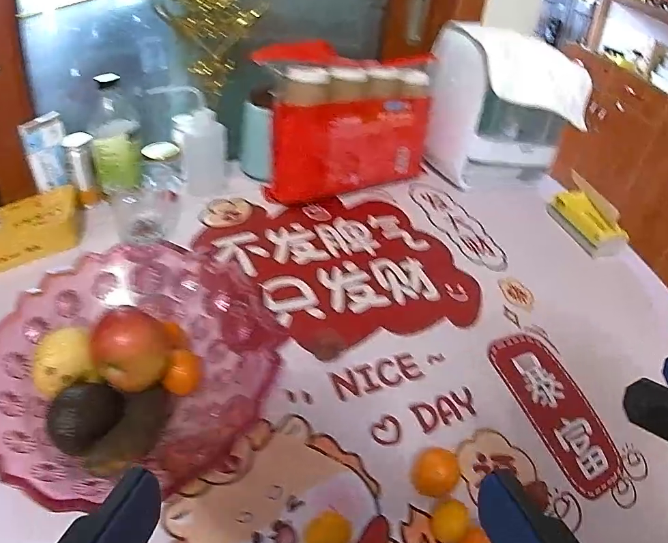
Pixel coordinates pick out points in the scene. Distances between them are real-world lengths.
distance from pixel (107, 125) to pixel (290, 472) is roughly 50.5 centimeters
The camera depth at pixel (577, 300) is 54.1 centimeters.
The estimated depth of pixel (290, 472) from the camera is 30.8 centimeters.
The z-distance from the camera to pixel (348, 483) is 30.6 centimeters.
Looking through the camera, pixel (136, 508) is about 8.4 centimeters away.
The 3D distance between pixel (298, 163) and pixel (67, 311) comes to 34.8 centimeters.
Comparing pixel (67, 311) with pixel (298, 163), the nearer to the camera is pixel (67, 311).
